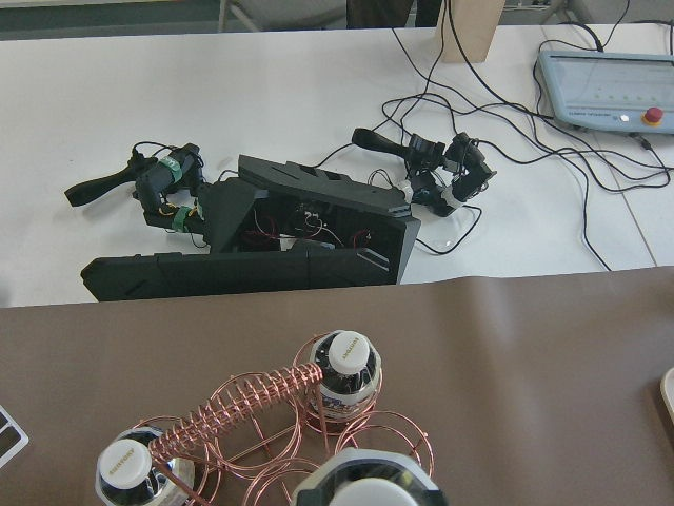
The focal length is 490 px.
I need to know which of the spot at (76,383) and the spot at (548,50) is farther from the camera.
the spot at (548,50)
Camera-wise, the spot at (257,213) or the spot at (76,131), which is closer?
the spot at (257,213)
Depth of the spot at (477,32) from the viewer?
38.7 in
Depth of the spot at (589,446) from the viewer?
21.6 in
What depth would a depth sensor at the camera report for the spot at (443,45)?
40.3 in
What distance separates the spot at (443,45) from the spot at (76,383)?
35.8 in
